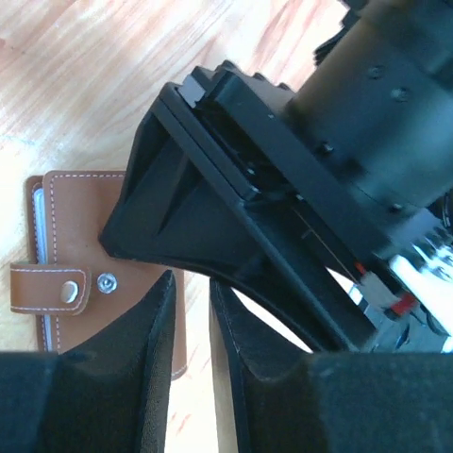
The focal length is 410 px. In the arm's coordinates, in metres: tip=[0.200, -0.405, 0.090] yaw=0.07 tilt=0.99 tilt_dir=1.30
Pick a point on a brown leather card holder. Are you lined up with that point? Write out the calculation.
Brown leather card holder: pixel (76, 287)
Spot straight below the gripper: (128, 268)
Offset right in the image ≈ -0.033 m
Offset up in the image ≈ -0.007 m
Image right, in the arm's axes = (cos(yaw), sin(yaw)) = (cos(0.07), sin(0.07)) = (0.998, 0.070)
Image up, in the arm's axes = (-sin(yaw), cos(yaw)) = (-0.070, 0.998)
Move = offset right × image right + offset up × image up = -0.033 × (0.998, 0.070) + (-0.007) × (-0.070, 0.998) = (-0.032, -0.009) m
New position = tip + move = (0.200, -0.405) + (-0.032, -0.009) = (0.168, -0.414) m
Distance to move = √((-0.032)² + (-0.009)²) = 0.033 m
Lined up (within 0.02 m)? 0.033 ≥ 0.02, so no
